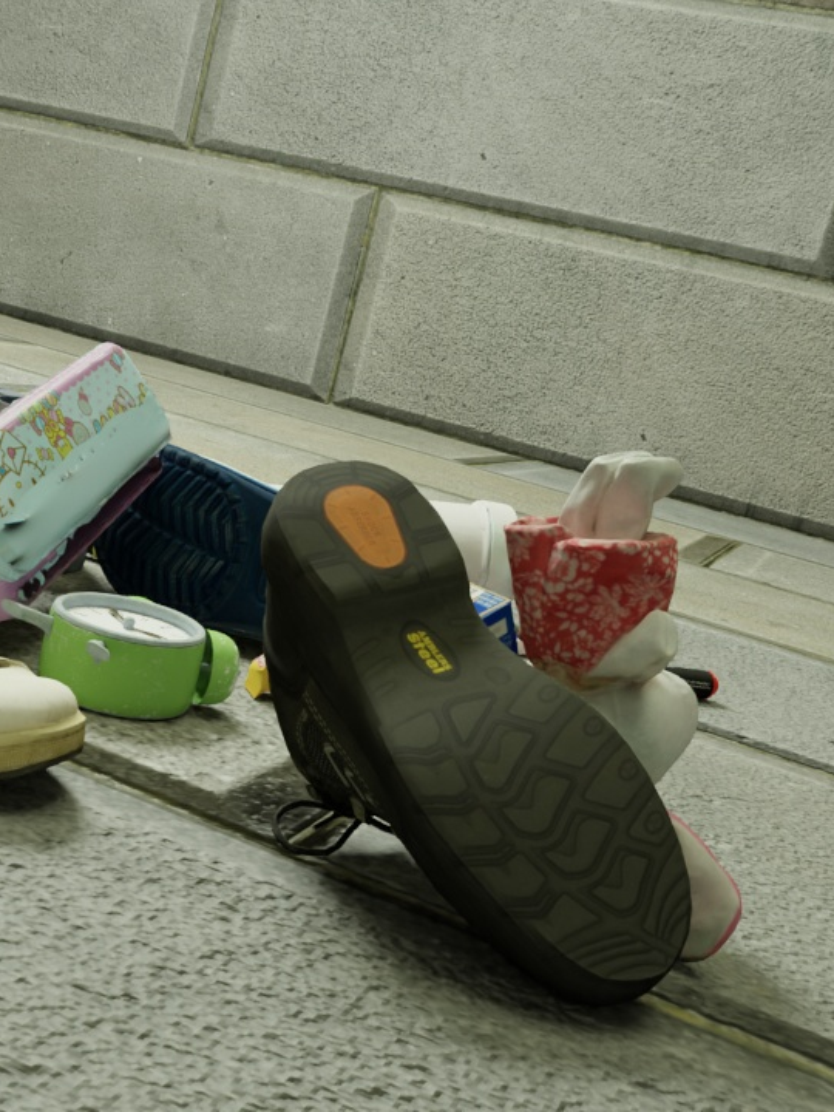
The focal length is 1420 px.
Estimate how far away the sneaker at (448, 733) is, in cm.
57.5
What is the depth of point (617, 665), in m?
0.554
